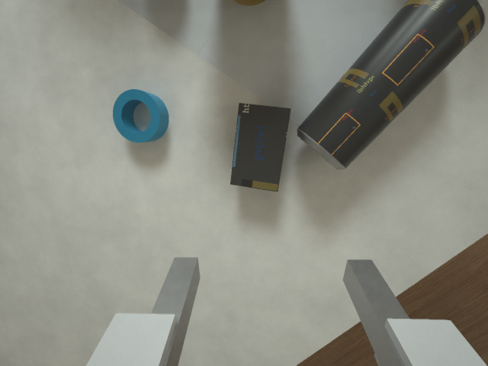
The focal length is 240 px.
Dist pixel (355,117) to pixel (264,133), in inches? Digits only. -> 2.8
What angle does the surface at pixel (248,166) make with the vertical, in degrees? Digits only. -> 90
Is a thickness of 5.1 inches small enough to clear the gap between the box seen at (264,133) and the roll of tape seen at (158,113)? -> no
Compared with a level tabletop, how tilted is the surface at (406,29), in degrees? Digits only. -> 35
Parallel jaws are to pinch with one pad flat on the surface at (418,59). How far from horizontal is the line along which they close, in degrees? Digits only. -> 82
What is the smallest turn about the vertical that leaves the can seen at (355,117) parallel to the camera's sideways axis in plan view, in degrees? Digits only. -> 51
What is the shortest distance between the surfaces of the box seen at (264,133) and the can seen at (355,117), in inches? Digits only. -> 0.3
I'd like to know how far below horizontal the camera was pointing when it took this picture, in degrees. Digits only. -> 74
